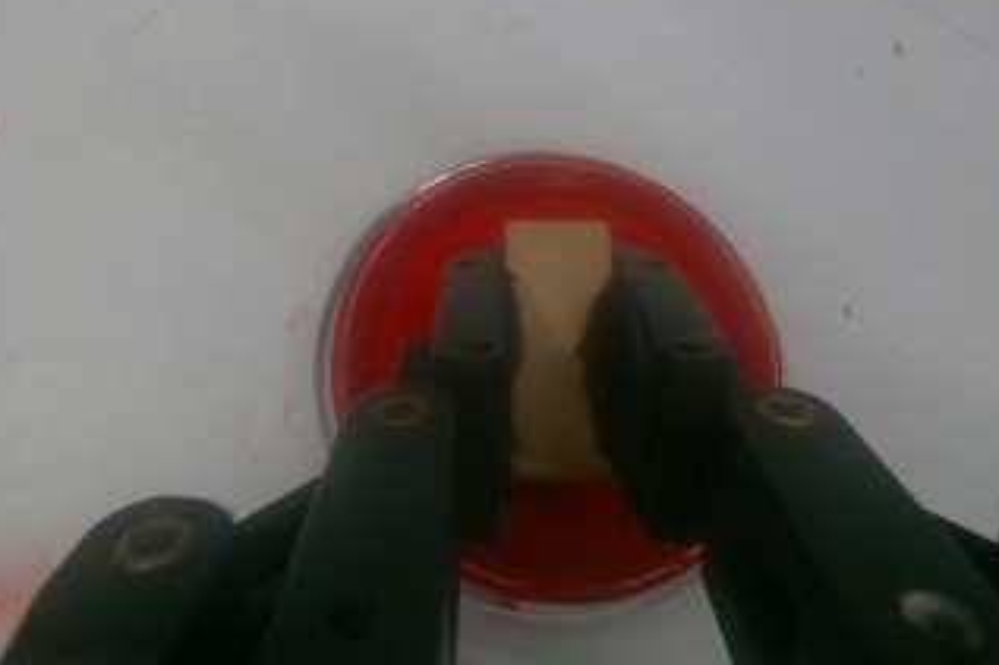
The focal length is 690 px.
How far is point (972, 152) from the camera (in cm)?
15.7
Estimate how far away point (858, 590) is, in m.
0.05
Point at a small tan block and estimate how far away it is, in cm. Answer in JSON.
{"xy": [556, 341], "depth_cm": 9.7}
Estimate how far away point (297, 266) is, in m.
0.13
